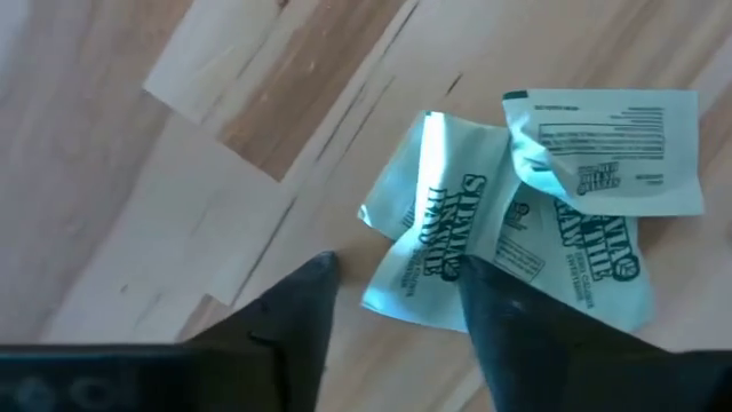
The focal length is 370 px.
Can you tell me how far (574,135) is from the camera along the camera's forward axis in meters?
0.09

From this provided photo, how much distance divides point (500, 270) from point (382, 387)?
0.169 feet

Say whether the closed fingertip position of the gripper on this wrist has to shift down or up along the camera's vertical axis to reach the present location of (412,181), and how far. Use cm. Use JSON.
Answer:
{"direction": "up", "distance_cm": 2.7}

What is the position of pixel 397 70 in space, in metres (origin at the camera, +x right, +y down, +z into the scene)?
(0.007, -0.036, 0.094)

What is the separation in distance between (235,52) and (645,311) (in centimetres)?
13.3

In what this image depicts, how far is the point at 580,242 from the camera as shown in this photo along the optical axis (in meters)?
0.10

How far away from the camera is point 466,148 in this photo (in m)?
0.09

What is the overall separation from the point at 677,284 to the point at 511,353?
73 mm

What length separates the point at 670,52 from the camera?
9.6 cm

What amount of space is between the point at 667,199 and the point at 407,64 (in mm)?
77

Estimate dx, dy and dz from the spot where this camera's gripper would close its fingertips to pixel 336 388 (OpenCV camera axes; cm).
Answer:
(-2.0, 3.5, 0.2)

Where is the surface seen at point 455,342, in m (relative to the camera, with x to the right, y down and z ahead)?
(0.026, 0.039, 0.110)

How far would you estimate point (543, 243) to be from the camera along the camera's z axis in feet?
0.33

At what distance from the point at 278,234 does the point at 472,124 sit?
0.193 ft

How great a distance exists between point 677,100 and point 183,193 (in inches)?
5.22

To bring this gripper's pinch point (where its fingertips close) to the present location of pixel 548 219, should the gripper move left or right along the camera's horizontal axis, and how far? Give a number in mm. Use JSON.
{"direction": "right", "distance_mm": 38}

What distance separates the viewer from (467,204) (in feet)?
0.32

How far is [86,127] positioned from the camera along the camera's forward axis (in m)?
0.09

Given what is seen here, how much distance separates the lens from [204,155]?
0.10 metres

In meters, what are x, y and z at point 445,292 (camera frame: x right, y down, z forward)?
(0.021, 0.022, 0.101)

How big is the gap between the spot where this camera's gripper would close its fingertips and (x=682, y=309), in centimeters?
8.6

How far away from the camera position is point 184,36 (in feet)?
0.29
